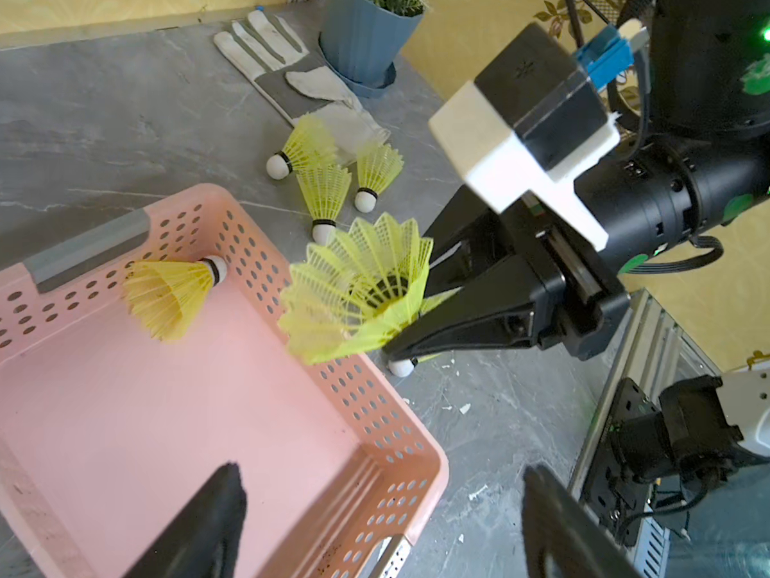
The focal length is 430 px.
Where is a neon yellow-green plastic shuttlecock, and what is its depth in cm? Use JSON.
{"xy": [378, 159], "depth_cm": 53.0}
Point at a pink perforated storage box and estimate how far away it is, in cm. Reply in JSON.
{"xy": [96, 419], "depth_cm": 31.1}
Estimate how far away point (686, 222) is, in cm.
18.5
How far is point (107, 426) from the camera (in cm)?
31.2
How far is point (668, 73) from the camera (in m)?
0.167
